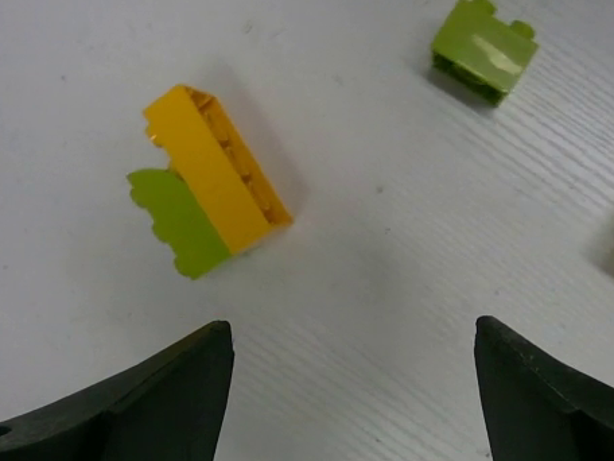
### Is the yellow lego at 187,123 at a distance of less than 0.073 m from the tips of the gripper fingers? (Y/N)
N.

